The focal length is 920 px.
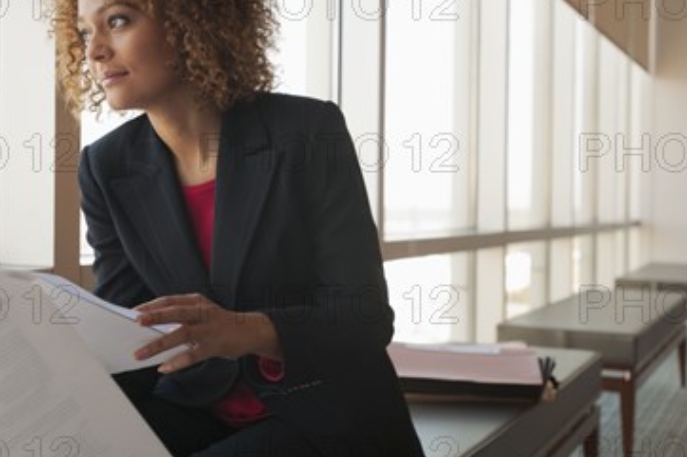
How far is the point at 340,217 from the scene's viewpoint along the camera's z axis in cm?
126

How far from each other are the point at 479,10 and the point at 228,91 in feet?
10.4

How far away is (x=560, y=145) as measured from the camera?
5.96 metres

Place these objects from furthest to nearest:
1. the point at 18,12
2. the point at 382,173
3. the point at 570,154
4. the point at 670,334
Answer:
the point at 570,154, the point at 670,334, the point at 382,173, the point at 18,12

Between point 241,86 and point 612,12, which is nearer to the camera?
point 241,86

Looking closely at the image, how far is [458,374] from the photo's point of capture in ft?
6.61

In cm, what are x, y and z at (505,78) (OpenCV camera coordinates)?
(80, -74, 446)

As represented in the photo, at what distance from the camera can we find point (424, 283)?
3641 millimetres

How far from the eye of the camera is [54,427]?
966 mm

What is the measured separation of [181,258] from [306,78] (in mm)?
1869

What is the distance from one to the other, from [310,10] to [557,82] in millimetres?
3328

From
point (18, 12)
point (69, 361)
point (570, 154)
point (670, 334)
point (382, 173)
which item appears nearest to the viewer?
point (69, 361)

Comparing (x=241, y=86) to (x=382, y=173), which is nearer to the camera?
(x=241, y=86)

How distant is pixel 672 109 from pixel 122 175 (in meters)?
7.16

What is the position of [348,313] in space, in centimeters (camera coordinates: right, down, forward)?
(1, 11, 121)

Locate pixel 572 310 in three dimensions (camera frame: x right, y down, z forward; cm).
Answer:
(90, 32, 359)

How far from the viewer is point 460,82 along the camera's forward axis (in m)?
4.16

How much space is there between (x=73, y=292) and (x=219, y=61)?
1.55 feet

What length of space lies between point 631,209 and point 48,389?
795cm

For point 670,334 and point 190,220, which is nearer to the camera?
point 190,220

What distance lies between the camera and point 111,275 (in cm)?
137

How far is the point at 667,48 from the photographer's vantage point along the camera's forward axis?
25.3 feet

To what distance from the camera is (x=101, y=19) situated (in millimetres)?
1299
